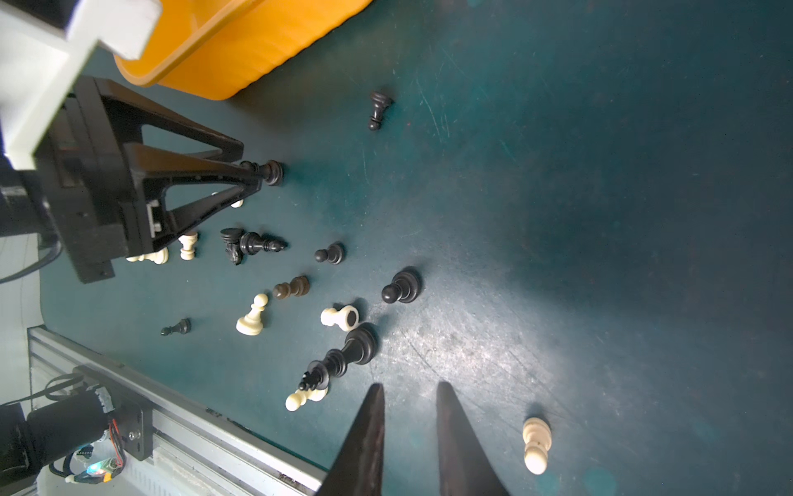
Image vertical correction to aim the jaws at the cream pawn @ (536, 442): Down
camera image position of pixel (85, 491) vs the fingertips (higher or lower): Lower
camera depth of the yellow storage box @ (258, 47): 20.7 cm
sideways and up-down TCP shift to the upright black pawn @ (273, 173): Left by 11.3 cm and up by 3.1 cm
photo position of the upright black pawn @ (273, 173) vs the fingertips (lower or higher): Higher
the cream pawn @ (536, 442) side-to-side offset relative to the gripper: Right by 7.4 cm
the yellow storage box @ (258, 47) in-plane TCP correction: Left by 10.9 cm and up by 11.7 cm
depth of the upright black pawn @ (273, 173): 24.2 cm
